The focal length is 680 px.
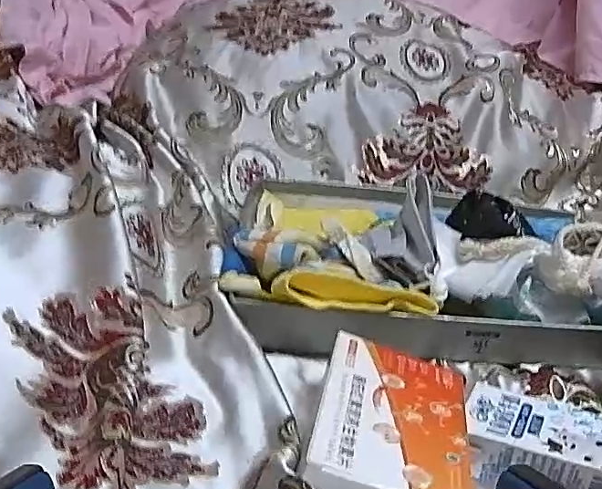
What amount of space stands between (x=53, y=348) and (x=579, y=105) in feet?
2.37

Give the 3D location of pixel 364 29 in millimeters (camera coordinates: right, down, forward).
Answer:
(80, -269, 825)

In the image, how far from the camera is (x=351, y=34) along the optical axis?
814 mm

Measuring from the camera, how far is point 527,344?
433 millimetres

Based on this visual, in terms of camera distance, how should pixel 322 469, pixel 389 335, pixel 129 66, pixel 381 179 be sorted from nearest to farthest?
pixel 322 469
pixel 389 335
pixel 381 179
pixel 129 66

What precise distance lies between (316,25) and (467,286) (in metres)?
0.49

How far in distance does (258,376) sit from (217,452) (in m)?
0.07

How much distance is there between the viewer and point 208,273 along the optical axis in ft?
1.54

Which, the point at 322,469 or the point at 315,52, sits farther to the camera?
the point at 315,52

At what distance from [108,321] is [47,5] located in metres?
0.72

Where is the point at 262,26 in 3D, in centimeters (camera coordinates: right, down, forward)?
(-4.6, -26.9, 81.5)

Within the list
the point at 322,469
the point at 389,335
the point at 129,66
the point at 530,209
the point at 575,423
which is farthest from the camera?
the point at 129,66

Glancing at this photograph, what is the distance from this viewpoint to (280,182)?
0.65 m

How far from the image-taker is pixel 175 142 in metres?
0.66

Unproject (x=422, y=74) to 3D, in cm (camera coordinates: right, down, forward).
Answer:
(14.4, -20.2, 78.4)

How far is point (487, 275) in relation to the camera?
1.453 ft

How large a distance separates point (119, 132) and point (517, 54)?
1.629 ft

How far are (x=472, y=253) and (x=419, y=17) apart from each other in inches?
19.98

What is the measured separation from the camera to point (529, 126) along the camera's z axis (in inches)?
30.00

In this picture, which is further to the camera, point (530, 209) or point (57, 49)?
point (57, 49)

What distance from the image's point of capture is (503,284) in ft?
1.43

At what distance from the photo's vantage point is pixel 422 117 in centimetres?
75.1

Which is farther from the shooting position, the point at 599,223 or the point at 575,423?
the point at 599,223
